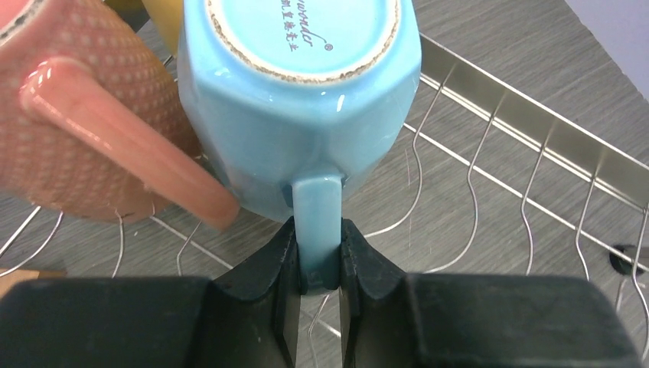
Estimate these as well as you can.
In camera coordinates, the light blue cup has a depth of 7.8 cm.
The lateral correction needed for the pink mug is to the left.
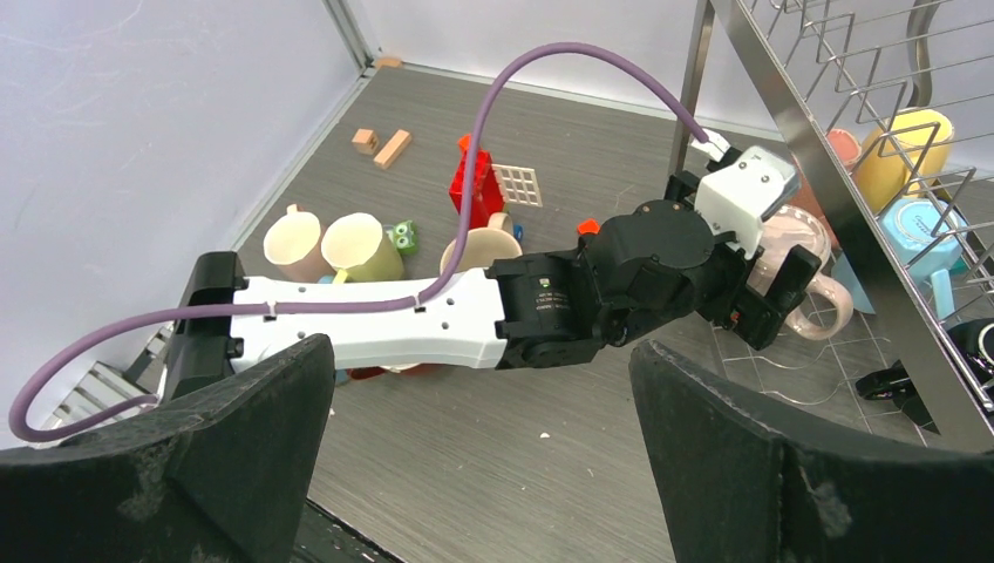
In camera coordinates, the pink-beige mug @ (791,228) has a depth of 43.9 cm.
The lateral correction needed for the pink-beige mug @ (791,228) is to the right.
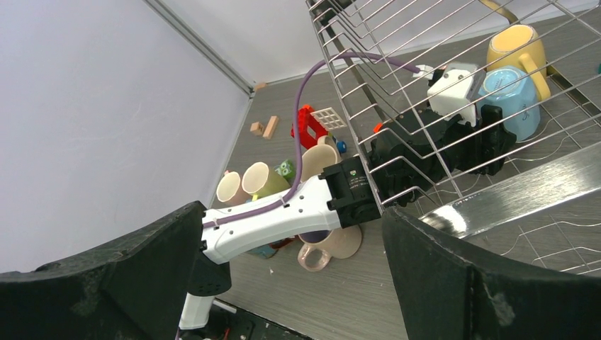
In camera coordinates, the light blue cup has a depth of 40.9 cm.
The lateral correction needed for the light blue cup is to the right.
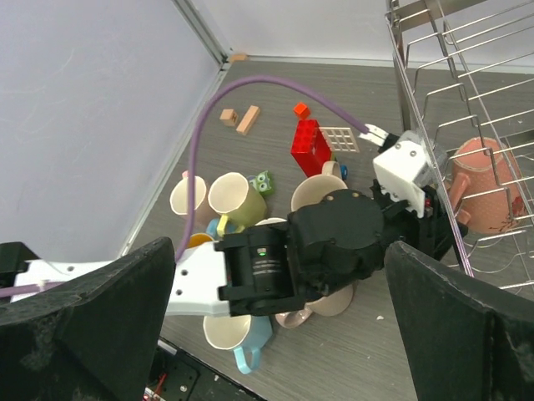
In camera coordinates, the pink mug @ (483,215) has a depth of 42.3 cm.
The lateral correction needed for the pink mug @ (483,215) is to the right.
